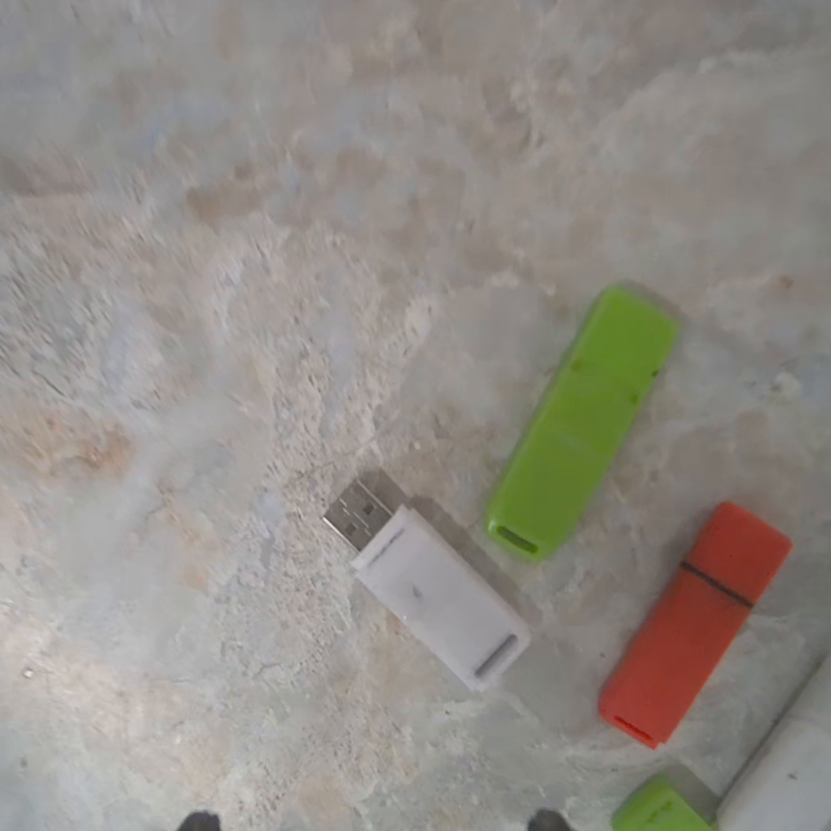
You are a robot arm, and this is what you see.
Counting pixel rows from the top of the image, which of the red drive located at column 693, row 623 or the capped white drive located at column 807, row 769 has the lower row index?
the red drive
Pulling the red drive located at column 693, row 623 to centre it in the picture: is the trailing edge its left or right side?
right
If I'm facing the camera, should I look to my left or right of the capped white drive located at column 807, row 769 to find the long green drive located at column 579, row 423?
right
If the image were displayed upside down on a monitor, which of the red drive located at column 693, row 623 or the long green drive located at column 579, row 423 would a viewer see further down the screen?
the long green drive
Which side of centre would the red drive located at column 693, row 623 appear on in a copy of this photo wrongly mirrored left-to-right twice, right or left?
right
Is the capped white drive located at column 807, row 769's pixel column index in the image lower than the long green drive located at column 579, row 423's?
no
